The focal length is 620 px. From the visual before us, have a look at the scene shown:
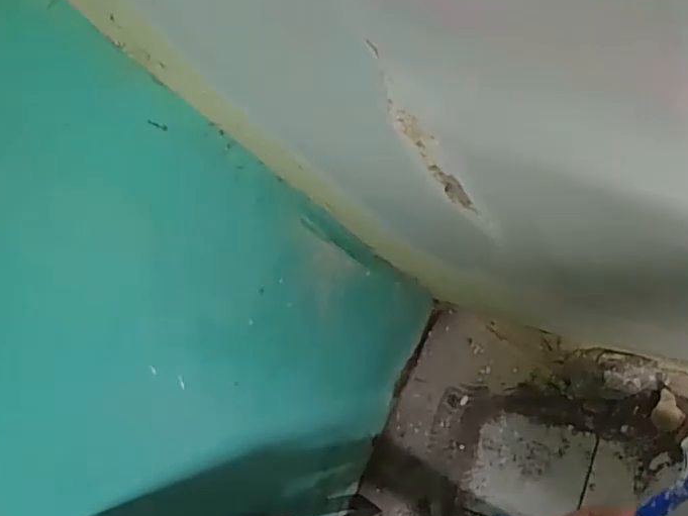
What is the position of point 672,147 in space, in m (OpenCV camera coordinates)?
(0.228, -0.085, 0.395)

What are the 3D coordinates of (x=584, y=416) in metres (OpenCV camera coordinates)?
(0.546, 0.367, 1.321)

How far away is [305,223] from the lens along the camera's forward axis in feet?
3.515

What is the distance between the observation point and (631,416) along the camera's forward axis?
1.268 m

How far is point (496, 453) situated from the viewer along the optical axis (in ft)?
4.582

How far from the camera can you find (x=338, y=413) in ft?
4.222

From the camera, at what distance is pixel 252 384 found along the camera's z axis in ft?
3.511

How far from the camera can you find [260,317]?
1054 millimetres

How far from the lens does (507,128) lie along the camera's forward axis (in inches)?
20.00

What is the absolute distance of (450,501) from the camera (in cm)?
144.0

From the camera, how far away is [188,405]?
38.39 inches
